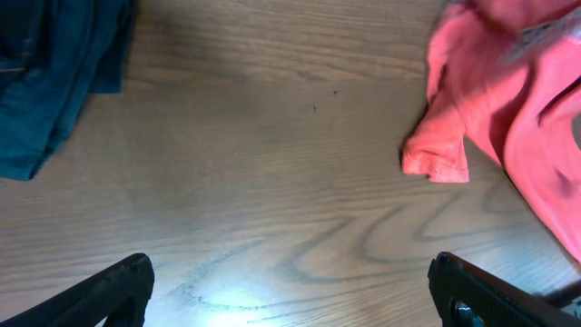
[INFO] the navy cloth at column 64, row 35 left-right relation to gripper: left
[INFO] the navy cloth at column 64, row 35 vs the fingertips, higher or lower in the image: higher
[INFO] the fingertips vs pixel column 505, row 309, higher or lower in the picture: higher
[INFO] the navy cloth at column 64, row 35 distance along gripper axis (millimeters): 185
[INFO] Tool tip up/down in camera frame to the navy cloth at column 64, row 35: up
